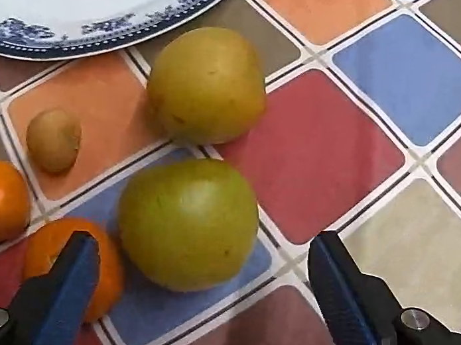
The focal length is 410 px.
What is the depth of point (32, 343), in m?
0.070
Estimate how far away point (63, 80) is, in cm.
21.0
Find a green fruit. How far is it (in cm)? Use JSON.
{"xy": [184, 217], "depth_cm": 12.4}
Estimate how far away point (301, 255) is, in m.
0.156
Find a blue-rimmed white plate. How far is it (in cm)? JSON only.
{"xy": [22, 8], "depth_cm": 23.5}
